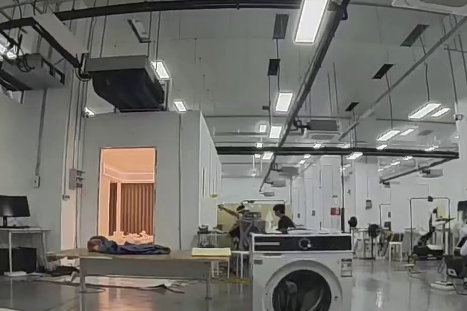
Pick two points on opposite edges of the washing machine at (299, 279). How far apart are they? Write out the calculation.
Actual size ≈ 59.4 cm
Endpoints: (251, 279), (352, 279)
Size in the image = 352 - 251 = 101 px
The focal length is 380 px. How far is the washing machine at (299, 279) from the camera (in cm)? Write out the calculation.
Depth = focal length × actual size / size in the image = 380 × 59.4 / 101 = 223.5 cm
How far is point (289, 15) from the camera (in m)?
7.555
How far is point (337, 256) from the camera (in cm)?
212.7
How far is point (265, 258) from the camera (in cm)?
214.9
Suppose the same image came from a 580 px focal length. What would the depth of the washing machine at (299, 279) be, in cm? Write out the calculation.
Depth = focal length × actual size / size in the image = 580 × 59.4 / 101 = 341.1 cm
